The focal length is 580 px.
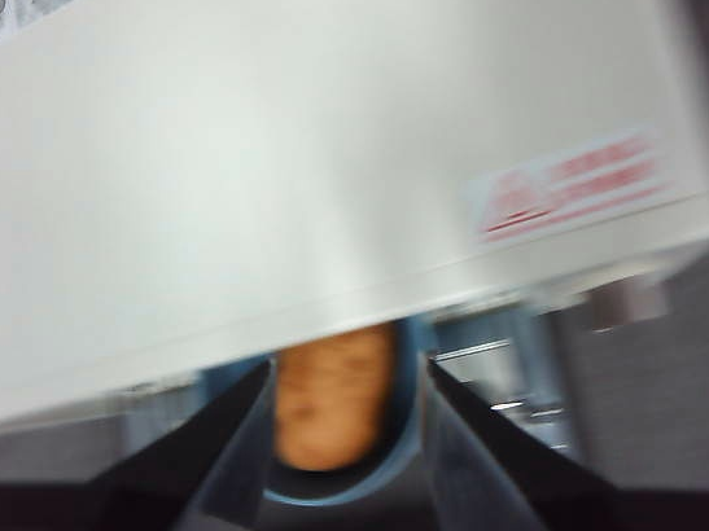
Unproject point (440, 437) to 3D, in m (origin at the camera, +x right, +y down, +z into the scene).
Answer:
(0.016, 0.033, 0.112)

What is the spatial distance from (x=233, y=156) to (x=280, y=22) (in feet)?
0.172

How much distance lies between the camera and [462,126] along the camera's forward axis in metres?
0.190

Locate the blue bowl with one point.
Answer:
(411,399)

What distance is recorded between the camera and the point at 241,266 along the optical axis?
214 mm

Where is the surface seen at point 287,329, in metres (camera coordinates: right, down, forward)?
(-0.024, 0.023, 0.206)

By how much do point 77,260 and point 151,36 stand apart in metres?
0.096

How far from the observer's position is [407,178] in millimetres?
195

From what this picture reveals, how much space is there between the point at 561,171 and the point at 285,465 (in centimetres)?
18.8

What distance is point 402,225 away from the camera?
0.194 m

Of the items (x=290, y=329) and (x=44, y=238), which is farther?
(x=44, y=238)

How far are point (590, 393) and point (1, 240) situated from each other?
1.059 ft

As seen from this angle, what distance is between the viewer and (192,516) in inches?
3.06

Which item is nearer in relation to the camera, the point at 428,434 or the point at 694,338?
the point at 428,434

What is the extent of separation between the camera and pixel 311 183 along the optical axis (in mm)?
207

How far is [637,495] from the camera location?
0.059 metres

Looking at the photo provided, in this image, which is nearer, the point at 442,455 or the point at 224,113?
the point at 442,455

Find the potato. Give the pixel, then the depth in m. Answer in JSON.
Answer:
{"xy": [332, 399], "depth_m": 0.270}

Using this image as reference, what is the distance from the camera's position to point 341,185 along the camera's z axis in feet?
0.665
